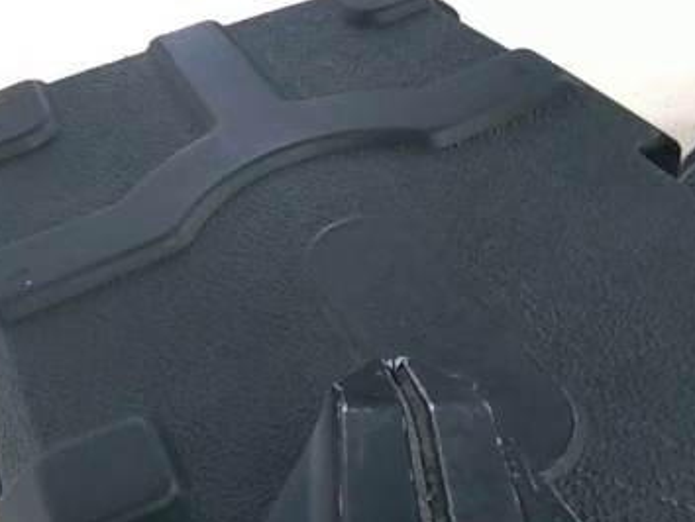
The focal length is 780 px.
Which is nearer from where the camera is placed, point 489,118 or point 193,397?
point 193,397

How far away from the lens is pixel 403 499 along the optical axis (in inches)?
2.48

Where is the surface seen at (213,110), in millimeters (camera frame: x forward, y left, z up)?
(172, 29, 32)

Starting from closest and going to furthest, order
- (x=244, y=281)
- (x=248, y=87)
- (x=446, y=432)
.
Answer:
(x=446, y=432), (x=244, y=281), (x=248, y=87)

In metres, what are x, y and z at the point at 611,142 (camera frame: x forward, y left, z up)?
(0.160, -0.053, 0.024)

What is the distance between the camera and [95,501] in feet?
0.35

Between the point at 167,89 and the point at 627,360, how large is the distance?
0.397 ft

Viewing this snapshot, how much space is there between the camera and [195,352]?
0.13 metres

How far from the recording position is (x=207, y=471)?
0.366 feet

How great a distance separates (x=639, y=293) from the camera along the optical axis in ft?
0.42

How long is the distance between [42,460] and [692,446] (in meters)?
0.09

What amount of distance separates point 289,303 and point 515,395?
0.04 meters

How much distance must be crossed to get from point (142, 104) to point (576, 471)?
12.8 cm

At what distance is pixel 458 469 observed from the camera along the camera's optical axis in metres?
0.07

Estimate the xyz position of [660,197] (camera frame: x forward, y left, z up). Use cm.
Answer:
(14.8, -5.9, 1.2)

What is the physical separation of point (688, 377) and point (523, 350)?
24 millimetres

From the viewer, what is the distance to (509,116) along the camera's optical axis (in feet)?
0.54

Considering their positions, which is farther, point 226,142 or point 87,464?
point 226,142

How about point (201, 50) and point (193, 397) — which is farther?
point (201, 50)

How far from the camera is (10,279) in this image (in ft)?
0.46

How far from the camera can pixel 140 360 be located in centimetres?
12.7

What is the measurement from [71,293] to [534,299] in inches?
3.20

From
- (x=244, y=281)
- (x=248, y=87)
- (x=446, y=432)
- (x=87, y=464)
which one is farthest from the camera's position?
(x=248, y=87)
